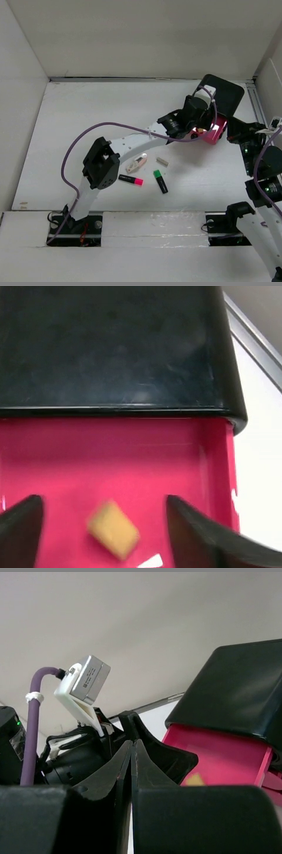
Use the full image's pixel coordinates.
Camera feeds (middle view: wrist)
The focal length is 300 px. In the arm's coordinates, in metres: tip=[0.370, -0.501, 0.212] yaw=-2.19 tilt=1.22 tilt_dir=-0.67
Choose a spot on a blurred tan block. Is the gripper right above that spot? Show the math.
Blurred tan block: at (114, 529)
Going straight down, the gripper lands at: (96, 519)
Error right in the picture ≈ 0.012 m
Error up in the picture ≈ -0.006 m
Picture right, in the arm's axes = (cos(yaw), sin(yaw)) = (cos(-2.19), sin(-2.19)) = (-0.580, -0.814)
Picture up, in the arm's axes = (-sin(yaw), cos(yaw)) = (0.814, -0.580)
Move = error right × picture right + error up × picture up = 0.012 × (-0.580, -0.814) + (-0.006) × (0.814, -0.580) = (-0.012, -0.006) m
New position = tip + move = (0.370, -0.501) + (-0.012, -0.006) = (0.358, -0.507) m
Distance to move = √((-0.012)² + (-0.006)²) = 0.013 m
Lined up (within 0.02 m)? 0.013 < 0.02, so yes
